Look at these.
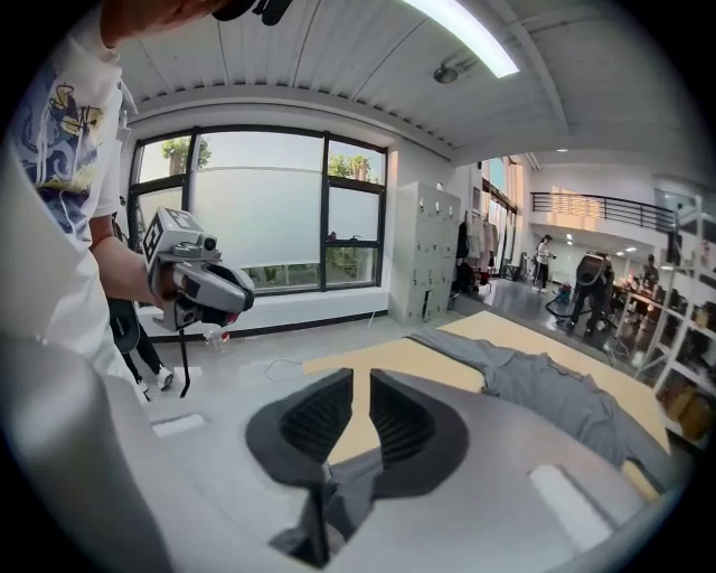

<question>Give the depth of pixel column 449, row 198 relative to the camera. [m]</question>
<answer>Approximately 2.02 m.</answer>
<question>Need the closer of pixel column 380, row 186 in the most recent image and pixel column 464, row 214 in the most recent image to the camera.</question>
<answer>Pixel column 380, row 186 in the most recent image, I think.</answer>
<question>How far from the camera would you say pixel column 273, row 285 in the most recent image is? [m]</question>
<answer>Its depth is about 2.06 m.</answer>
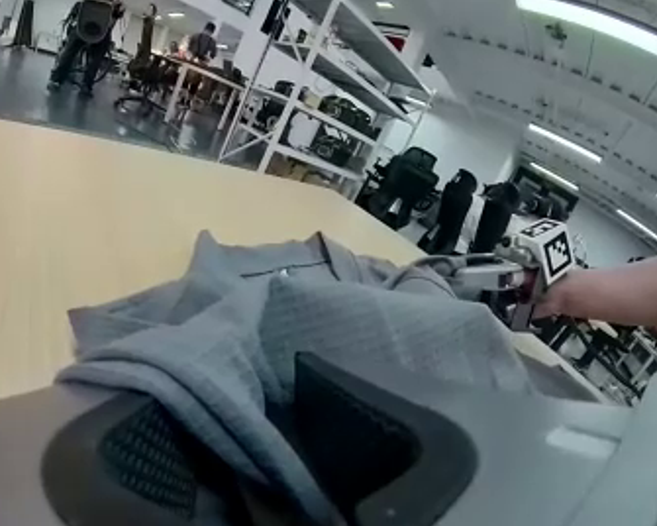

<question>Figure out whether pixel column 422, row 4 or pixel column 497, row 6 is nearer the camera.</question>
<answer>Closer: pixel column 497, row 6</answer>
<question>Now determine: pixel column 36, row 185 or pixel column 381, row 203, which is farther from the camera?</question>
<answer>Pixel column 381, row 203 is farther.</answer>
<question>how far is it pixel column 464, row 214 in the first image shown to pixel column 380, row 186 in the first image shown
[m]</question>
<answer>~1.68 m</answer>
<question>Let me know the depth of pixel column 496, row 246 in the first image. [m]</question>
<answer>2.79 m or so.</answer>
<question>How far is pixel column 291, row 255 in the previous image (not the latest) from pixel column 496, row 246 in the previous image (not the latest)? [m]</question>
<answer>Roughly 3.70 m.</answer>
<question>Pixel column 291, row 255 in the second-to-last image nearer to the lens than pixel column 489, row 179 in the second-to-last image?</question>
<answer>Yes.</answer>
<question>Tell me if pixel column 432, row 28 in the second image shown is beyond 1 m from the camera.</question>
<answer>Yes.</answer>
